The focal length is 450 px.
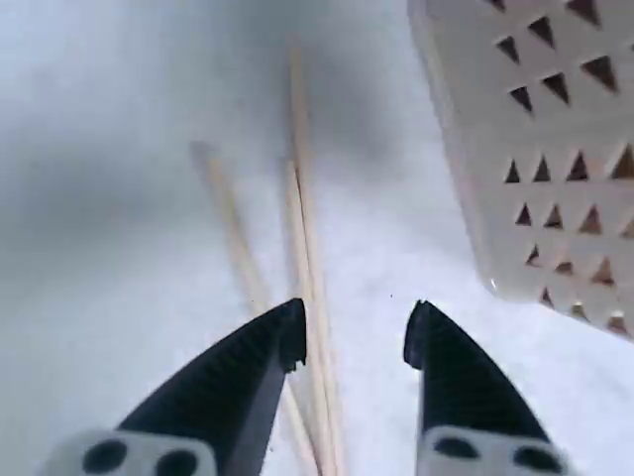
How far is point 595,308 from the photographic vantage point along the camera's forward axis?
147 mm

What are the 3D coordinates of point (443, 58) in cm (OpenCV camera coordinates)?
(4.6, -7.2, 17.9)

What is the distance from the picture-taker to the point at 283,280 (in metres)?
0.187

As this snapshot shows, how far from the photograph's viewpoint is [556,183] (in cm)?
14.3

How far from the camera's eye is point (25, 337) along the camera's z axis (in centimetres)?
17.0

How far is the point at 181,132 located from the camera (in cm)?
17.3

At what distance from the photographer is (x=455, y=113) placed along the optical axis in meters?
0.186

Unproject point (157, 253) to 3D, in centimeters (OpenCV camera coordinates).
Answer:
(-6.7, 0.6, 17.5)

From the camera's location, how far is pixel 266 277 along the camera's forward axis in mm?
185

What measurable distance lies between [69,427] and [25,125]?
0.117 metres

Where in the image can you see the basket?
(535, 113)

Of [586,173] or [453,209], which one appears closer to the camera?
[586,173]

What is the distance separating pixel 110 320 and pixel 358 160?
0.387ft

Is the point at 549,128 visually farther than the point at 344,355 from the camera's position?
No

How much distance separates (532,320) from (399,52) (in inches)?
5.40

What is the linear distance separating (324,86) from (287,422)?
0.142 metres

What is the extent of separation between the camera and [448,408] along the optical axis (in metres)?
0.088
